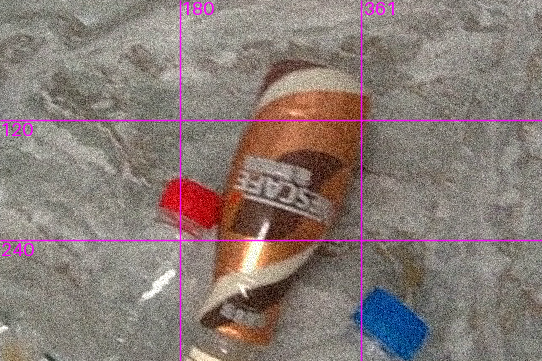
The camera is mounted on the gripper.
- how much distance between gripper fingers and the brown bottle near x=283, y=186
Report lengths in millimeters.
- 212 mm
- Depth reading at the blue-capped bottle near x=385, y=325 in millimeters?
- 267 mm
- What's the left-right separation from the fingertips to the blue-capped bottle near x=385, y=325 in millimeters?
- right by 35 mm
